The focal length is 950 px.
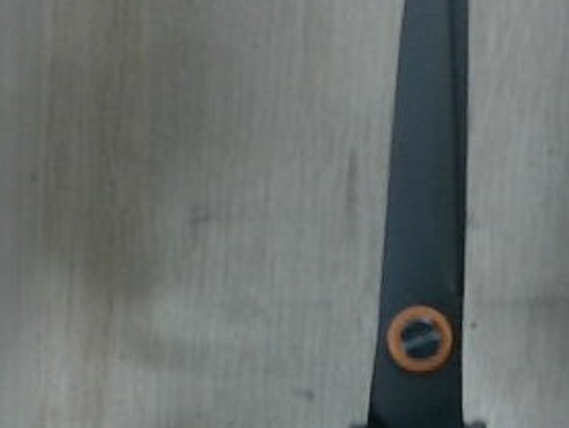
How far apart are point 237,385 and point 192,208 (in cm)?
3.9

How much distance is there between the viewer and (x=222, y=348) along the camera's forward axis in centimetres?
20.4

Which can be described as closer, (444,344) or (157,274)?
(444,344)

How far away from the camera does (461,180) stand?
0.503 ft

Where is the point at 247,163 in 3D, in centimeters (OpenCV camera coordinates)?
(-0.8, -1.1, 20.1)

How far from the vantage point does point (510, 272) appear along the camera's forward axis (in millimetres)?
194

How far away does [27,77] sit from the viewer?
0.196 m

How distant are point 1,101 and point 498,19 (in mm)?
100

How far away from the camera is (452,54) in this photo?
0.497 feet

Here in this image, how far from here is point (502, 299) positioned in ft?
0.640

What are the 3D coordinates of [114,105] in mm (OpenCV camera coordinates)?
(-36, -23, 204)

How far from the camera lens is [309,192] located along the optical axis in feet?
0.654

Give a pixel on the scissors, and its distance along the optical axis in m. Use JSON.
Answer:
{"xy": [420, 190], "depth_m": 0.153}

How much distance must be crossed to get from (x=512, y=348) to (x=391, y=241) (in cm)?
5.6

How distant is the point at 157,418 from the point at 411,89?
97 millimetres

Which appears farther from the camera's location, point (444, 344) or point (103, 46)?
point (103, 46)

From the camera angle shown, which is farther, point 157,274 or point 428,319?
point 157,274

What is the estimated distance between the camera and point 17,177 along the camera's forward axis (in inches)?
7.63
